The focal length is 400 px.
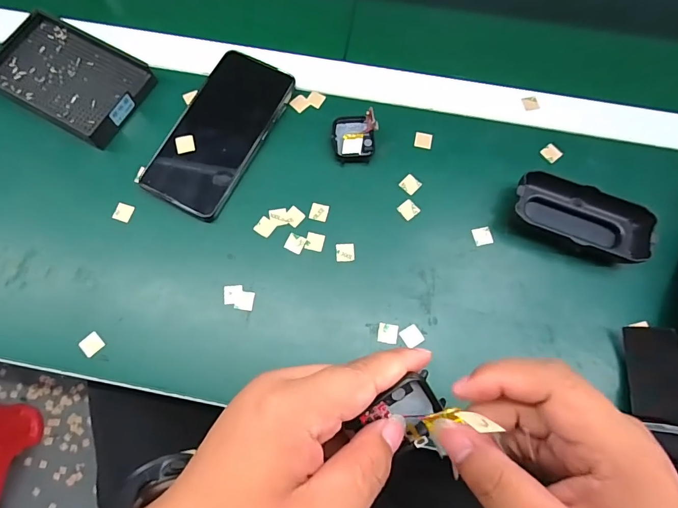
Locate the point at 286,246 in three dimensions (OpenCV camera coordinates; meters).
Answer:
(-0.047, -0.007, 0.349)

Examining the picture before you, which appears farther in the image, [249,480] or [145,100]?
[145,100]

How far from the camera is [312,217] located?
0.359 meters

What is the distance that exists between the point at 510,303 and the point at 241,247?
0.781 ft

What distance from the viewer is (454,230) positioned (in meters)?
0.363

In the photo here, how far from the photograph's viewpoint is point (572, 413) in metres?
0.168

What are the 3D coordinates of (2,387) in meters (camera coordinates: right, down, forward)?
(-0.843, 0.333, 0.952)

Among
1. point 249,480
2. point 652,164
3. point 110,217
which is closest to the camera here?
point 249,480

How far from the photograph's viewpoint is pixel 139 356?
12.54 inches

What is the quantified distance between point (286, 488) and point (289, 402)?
0.032m

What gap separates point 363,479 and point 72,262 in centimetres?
30.7

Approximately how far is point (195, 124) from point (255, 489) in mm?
316

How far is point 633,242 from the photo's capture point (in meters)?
0.354

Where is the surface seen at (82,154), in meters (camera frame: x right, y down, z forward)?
(-0.241, -0.093, 0.361)

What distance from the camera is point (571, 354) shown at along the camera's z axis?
0.337m

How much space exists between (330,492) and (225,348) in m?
0.185

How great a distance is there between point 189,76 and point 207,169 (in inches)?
4.66

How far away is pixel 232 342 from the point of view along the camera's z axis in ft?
1.066

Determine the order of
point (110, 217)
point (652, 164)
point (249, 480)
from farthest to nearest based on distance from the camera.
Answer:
point (652, 164) → point (110, 217) → point (249, 480)

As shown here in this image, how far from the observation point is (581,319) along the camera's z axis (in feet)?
1.175

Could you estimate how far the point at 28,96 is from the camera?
1.185ft

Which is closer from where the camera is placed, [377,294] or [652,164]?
[377,294]

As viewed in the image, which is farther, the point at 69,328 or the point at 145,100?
the point at 145,100
